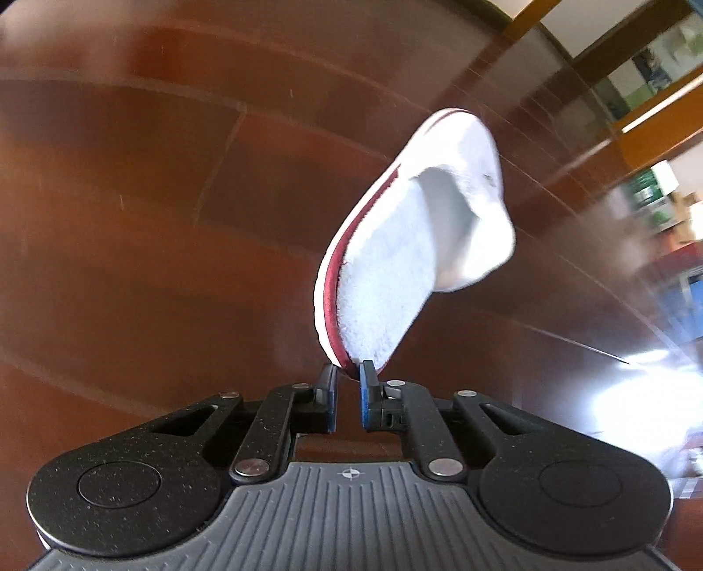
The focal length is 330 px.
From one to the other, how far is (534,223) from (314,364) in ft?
1.241

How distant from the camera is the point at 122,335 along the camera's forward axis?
167 mm

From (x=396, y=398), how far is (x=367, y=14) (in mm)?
611

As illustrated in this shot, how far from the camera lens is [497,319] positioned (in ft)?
1.029

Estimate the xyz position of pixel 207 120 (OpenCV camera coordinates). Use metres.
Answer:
(-0.123, -0.147, 0.234)

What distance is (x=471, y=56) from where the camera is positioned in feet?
1.809

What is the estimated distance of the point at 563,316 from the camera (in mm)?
383

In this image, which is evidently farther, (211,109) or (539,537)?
(211,109)

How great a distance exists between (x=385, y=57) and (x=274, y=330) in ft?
1.366

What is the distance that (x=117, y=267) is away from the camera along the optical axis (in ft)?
0.576

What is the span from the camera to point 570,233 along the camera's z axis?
47.1cm

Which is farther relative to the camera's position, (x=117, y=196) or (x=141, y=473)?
(x=117, y=196)

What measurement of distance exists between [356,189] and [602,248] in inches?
23.55

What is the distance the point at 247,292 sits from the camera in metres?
0.212

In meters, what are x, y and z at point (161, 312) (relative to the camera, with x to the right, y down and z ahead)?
(-0.119, 0.013, 0.182)

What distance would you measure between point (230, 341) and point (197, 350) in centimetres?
2.3

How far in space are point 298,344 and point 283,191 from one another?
11.9 centimetres

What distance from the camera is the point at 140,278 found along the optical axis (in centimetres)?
18.1

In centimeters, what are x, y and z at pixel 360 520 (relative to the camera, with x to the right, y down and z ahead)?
(0.2, 3.7, 4.3)

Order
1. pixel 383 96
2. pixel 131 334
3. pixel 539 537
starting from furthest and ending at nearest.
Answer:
pixel 383 96, pixel 131 334, pixel 539 537

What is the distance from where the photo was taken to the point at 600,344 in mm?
428

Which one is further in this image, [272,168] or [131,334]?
[272,168]

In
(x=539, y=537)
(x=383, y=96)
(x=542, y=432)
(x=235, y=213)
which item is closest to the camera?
(x=539, y=537)
